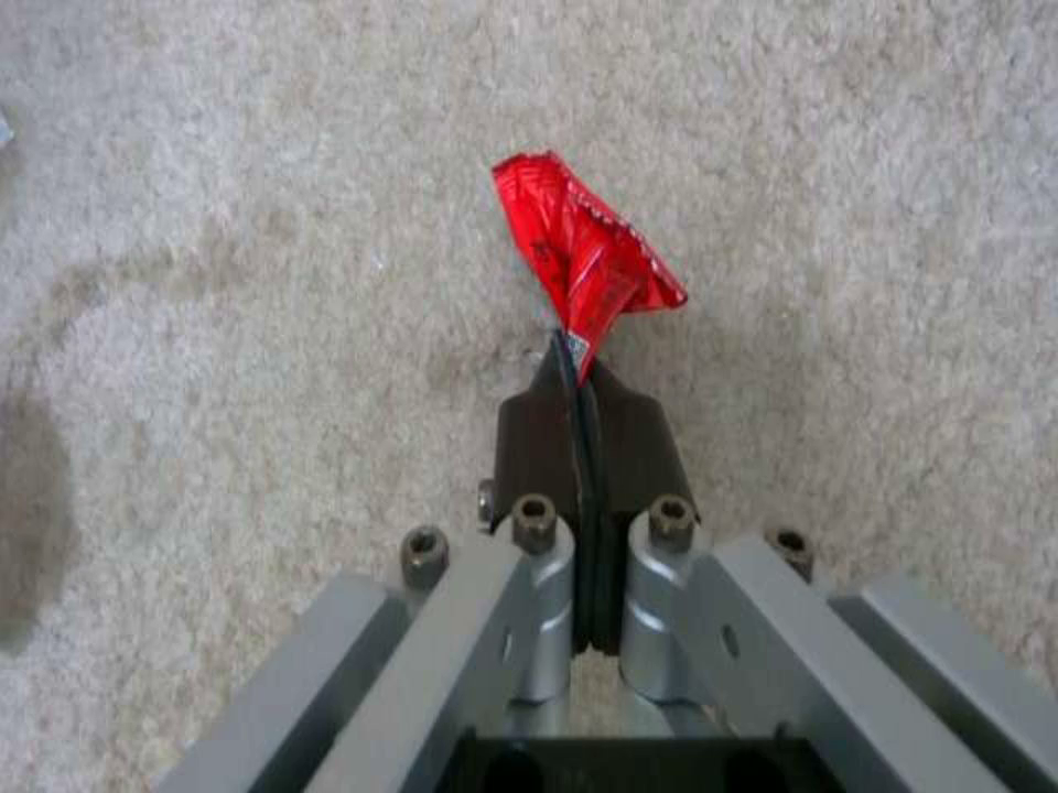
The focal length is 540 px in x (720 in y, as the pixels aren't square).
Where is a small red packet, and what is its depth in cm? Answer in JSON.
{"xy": [596, 268], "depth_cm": 12.3}
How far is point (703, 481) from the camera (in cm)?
13.5
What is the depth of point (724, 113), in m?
0.135
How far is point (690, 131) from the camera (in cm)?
13.6
